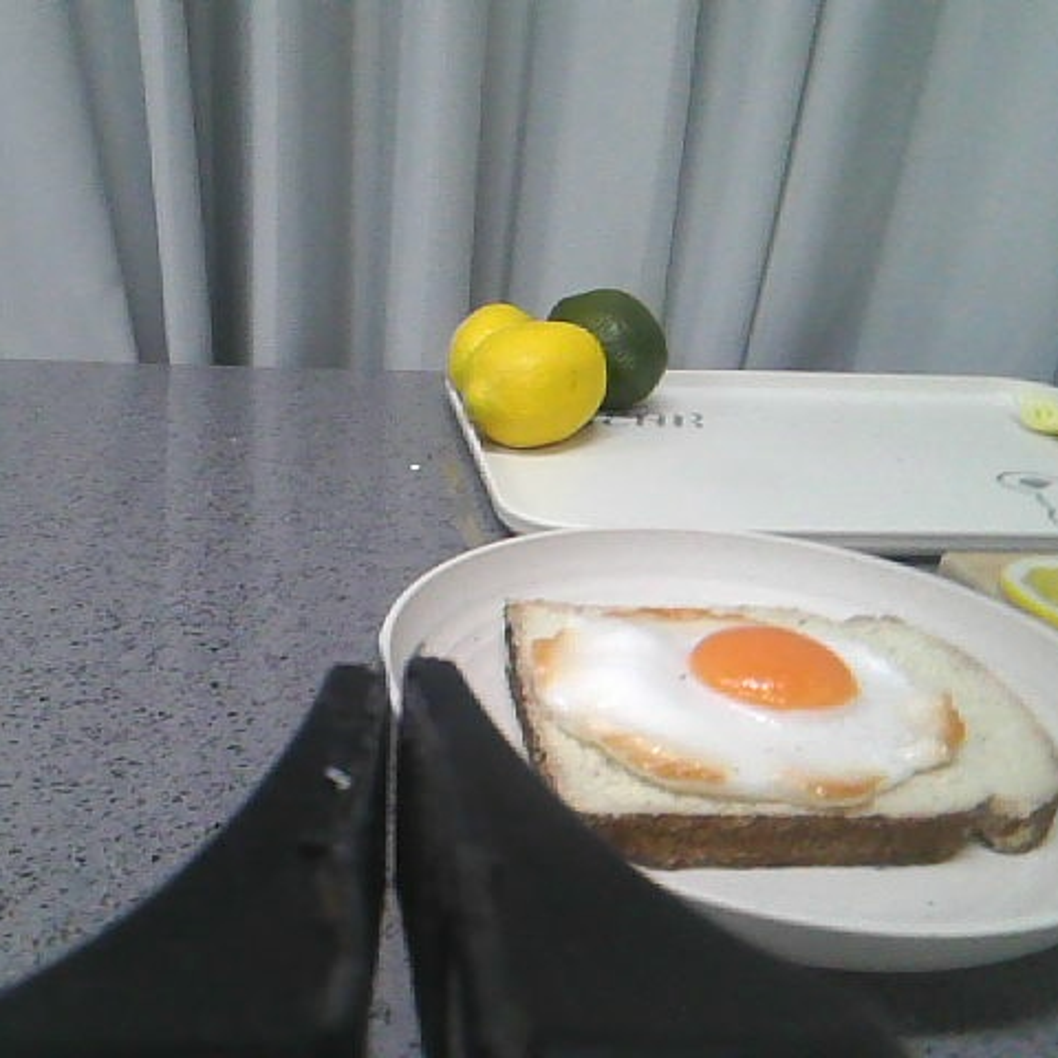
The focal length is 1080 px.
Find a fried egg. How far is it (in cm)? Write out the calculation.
Position in the image: (710, 704)
Edge pixels: (534, 686), (961, 729)
Size in the image = sqrt((961 - 534)^2 + (729 - 686)^2) = 429 px
Physical size ≈ 10.6 cm
Depth = focal length * physical size / size in the image = 1080 * 10.6 / 429 = 26.7 cm
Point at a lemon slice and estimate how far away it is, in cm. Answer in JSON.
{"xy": [1050, 585], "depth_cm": 36.7}
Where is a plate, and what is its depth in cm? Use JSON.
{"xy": [882, 463], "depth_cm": 54.9}
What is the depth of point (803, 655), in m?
0.293
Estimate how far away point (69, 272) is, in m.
0.678
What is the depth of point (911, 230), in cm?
75.1
